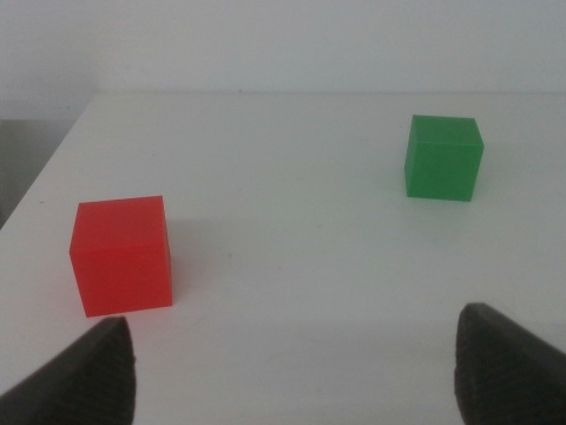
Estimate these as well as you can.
Tell me how far into the scene the red cube near column 119, row 241 sits, measured from the camera. Report lengths in centimeters. Just the number. Answer: 30.7
What direction, left or right, puts the gripper in line with the red cube near column 119, row 241? Answer: left
The gripper needs to line up with the green cube near column 443, row 154; what side-to-side move does that take, in centimeters? Just the number. Positive means right. Answer: +12.2
if the hand moves 60 centimeters straight ahead, does it still fall short of the green cube near column 443, row 154 Answer: No.
